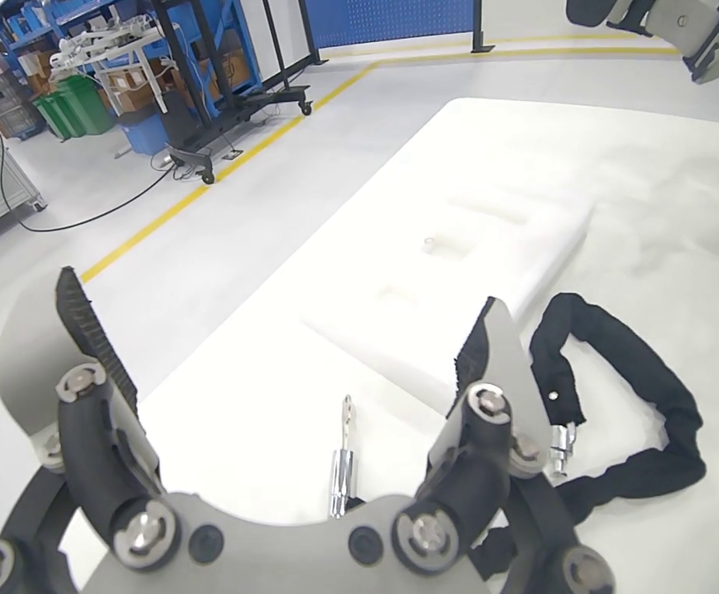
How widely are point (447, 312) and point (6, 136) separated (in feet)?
22.335

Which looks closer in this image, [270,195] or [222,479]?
[222,479]

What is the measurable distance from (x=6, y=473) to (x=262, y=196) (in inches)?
61.07

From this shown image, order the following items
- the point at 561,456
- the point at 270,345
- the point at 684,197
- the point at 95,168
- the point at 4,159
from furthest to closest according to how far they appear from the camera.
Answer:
the point at 95,168 → the point at 4,159 → the point at 684,197 → the point at 270,345 → the point at 561,456

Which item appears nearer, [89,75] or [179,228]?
[179,228]

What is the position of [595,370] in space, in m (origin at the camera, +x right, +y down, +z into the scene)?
(0.199, 0.062, 0.348)

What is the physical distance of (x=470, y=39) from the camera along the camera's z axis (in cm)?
310.6

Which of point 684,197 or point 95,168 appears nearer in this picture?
point 684,197

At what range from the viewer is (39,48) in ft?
11.889

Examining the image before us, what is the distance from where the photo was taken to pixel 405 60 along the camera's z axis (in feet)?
10.269

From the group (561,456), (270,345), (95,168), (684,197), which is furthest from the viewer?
(95,168)

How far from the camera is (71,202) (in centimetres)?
231.5

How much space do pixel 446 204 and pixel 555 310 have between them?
18.4 cm

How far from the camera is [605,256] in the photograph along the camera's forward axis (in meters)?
0.443

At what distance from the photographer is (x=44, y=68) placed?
367.7 centimetres

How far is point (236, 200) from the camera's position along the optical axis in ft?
6.271

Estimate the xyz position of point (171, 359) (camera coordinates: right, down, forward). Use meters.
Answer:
(-0.647, 0.220, 1.200)

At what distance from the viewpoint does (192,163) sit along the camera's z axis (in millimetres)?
2104

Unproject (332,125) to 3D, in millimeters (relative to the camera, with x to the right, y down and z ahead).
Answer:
(-167, -1116, 2380)

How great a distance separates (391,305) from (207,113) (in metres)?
2.510

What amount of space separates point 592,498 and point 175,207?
85.93 inches

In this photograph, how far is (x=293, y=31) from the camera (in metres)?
3.270

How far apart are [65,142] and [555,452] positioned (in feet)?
16.677
